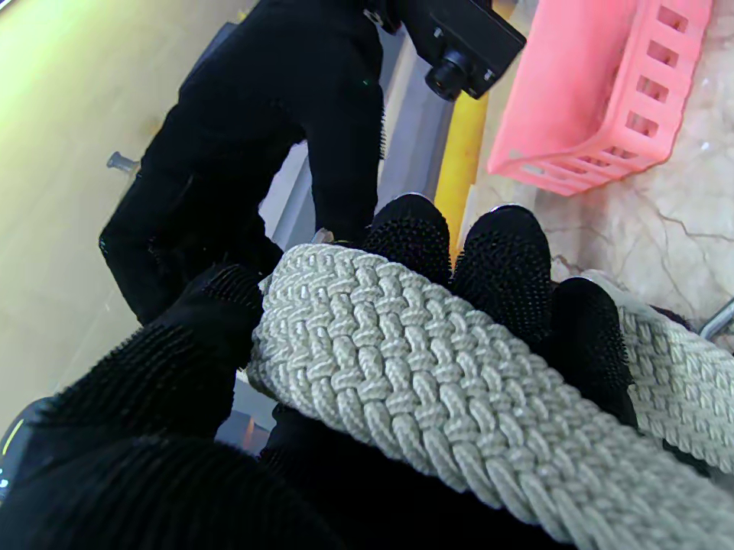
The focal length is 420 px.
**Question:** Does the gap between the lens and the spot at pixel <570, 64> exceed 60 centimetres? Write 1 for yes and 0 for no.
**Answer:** 0

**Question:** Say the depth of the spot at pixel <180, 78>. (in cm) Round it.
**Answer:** 54 centimetres

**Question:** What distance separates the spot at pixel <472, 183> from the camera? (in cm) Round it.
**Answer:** 66 centimetres

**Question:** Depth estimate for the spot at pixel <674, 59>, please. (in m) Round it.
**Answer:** 0.26 metres

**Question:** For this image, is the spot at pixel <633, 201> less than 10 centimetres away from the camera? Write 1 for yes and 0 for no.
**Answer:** 0

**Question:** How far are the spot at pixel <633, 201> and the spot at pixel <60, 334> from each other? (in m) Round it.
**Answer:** 0.49 metres

